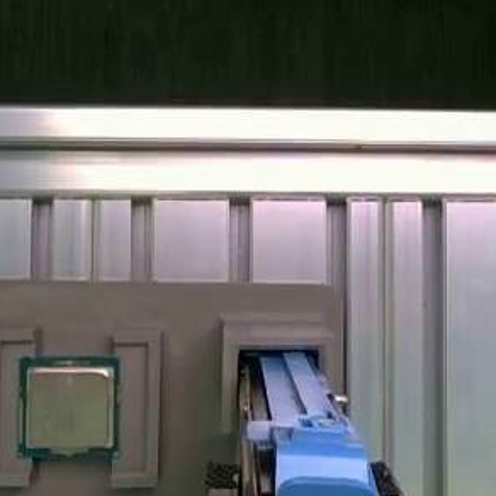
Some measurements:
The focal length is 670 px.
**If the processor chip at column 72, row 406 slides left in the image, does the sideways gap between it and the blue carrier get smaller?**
no

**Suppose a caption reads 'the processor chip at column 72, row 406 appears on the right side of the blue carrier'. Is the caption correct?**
no

